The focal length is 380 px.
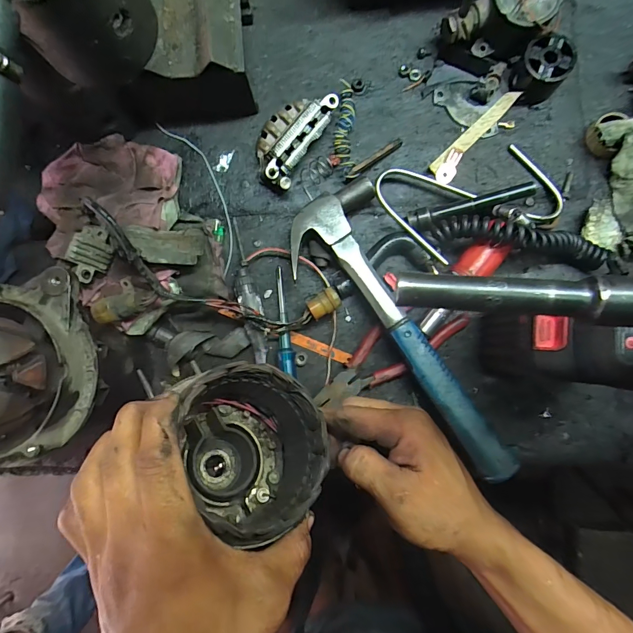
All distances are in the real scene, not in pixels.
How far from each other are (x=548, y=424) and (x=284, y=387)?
0.31 m

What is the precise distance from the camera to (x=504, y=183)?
1.397ft

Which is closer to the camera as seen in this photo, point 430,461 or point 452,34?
point 430,461

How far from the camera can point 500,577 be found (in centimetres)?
24.6

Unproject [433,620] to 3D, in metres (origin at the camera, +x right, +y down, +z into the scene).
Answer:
(0.126, 0.326, 0.412)

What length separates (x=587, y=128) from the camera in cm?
43.0

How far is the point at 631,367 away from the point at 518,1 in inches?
14.70

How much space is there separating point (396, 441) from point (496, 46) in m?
0.44

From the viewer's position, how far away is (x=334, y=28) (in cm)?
44.7

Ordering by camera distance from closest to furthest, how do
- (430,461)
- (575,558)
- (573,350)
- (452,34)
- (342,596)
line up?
(430,461)
(573,350)
(452,34)
(342,596)
(575,558)

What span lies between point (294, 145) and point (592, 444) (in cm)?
44.7

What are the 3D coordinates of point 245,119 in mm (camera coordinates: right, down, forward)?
(-82, -229, 448)

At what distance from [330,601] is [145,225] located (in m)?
0.49

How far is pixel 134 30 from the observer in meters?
0.27

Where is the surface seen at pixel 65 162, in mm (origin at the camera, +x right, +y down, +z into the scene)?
(-288, -176, 441)

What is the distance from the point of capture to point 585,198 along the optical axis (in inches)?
16.75

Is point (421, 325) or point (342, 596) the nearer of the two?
point (421, 325)

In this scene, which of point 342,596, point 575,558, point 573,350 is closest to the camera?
point 573,350

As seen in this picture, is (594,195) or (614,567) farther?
(614,567)

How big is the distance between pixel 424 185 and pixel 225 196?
0.23 m

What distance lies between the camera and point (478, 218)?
0.38m

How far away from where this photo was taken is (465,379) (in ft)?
1.38

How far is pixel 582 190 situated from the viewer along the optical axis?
0.43 meters
